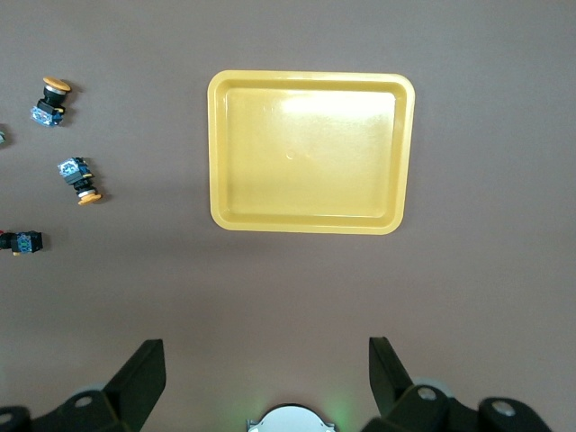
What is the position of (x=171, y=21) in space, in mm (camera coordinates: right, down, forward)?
(-193, -320, 562)

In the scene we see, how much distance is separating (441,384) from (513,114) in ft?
1.737

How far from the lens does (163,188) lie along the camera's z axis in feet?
2.062

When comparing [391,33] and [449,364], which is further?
[449,364]

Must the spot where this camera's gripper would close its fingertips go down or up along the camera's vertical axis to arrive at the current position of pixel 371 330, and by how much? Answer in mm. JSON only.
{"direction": "down", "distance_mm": 161}

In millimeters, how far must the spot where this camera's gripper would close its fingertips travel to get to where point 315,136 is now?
480

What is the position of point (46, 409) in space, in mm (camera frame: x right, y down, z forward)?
(-529, 416, 750)

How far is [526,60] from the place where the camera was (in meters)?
0.555

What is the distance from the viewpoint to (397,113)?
1.897ft

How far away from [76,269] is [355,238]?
0.541 meters

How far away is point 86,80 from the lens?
590 millimetres

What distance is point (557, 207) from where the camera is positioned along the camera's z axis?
0.608 m

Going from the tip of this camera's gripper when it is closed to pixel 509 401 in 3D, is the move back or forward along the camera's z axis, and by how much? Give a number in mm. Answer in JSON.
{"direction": "back", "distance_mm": 67}

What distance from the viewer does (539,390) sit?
694 mm

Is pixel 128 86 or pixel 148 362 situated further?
pixel 128 86

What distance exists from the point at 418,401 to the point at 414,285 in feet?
1.937

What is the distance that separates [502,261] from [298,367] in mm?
441

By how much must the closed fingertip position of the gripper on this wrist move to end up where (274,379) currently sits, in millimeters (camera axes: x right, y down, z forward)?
(-20, 272, 548)

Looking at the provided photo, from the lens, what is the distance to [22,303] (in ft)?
2.276

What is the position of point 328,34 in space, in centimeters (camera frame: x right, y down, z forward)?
(6.1, -29.4, 55.8)

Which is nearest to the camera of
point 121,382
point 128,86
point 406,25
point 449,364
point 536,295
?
point 121,382

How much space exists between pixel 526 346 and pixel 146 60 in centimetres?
87.4

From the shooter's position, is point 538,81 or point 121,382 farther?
point 538,81

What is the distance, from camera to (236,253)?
25.64 inches

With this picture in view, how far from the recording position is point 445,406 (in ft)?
0.324

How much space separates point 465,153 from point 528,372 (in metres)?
0.461

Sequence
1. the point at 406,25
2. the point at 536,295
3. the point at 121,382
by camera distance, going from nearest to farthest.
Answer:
the point at 121,382
the point at 406,25
the point at 536,295
